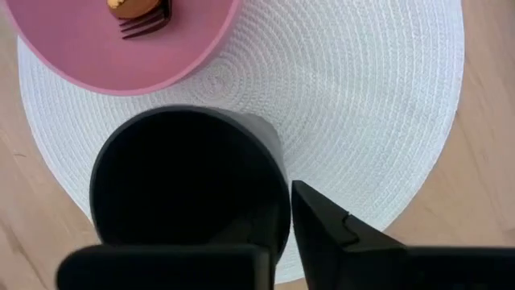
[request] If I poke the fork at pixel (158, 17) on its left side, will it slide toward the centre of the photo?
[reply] Yes.
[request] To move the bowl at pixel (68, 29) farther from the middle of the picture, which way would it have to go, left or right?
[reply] Left.
